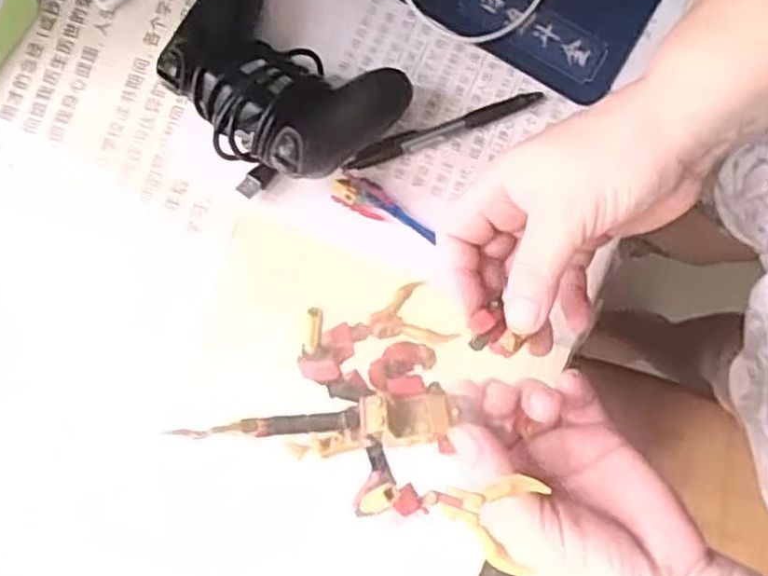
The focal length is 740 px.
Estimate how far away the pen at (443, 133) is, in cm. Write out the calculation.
Opposite edges: (346, 165), (542, 92)
Physical span across the view ≈ 14.0 cm
Span in pixels = √((542 - 346)² + (165 - 92)²) = 209 px
Distance from the camera = focal length × physical span / span in pixels = 740 × 14.0 / 209 = 49.6 cm
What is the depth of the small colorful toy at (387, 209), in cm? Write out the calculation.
Opposite edges: (332, 183), (435, 234)
Physical span across the view ≈ 7.4 cm
Span in pixels = √((435 - 332)² + (234 - 183)²) = 115 px
Distance from the camera = focal length × physical span / span in pixels = 740 × 7.4 / 115 = 47.6 cm
